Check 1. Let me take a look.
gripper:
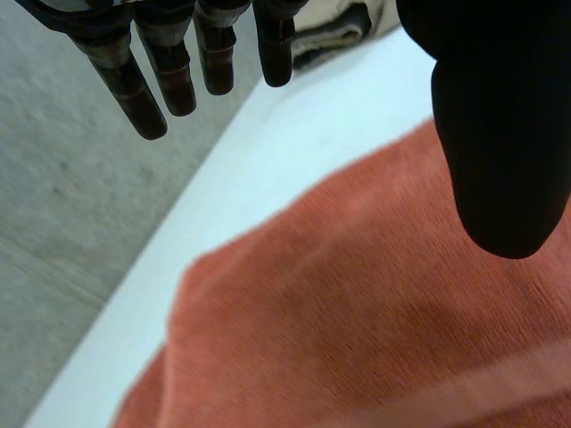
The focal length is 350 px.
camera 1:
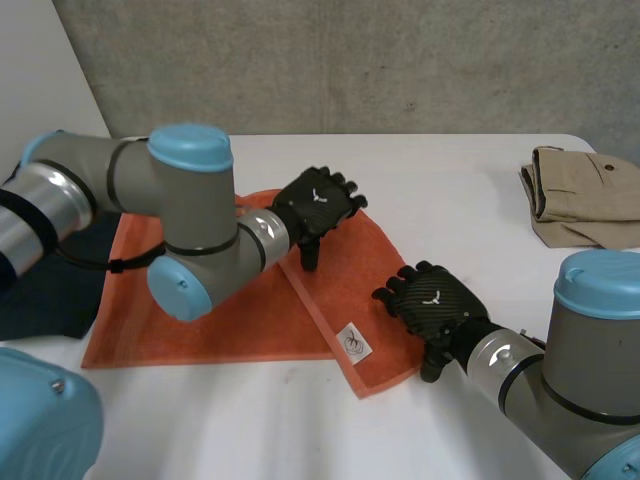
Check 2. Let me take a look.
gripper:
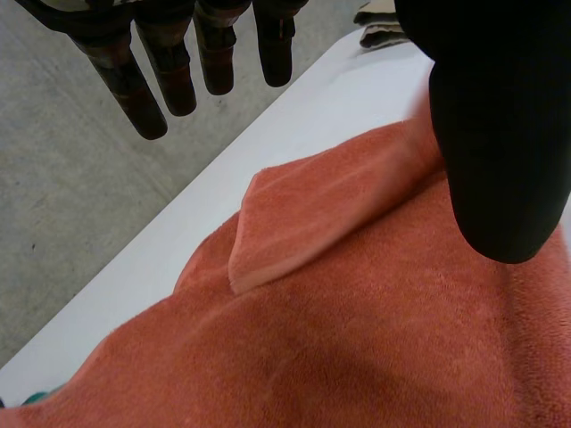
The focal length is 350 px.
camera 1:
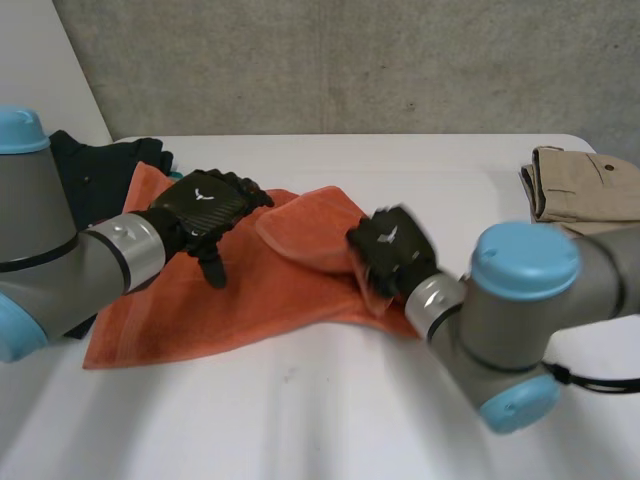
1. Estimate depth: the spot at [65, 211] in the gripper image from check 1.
Approximately 50.3 centimeters
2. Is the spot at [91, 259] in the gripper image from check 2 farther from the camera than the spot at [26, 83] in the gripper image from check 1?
Yes
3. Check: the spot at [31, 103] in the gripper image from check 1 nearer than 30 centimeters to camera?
No
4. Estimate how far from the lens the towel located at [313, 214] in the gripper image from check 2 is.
Approximately 34.0 centimeters
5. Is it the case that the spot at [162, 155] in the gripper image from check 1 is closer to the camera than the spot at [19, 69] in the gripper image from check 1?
No
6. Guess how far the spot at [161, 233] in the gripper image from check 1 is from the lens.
Approximately 58.5 centimeters
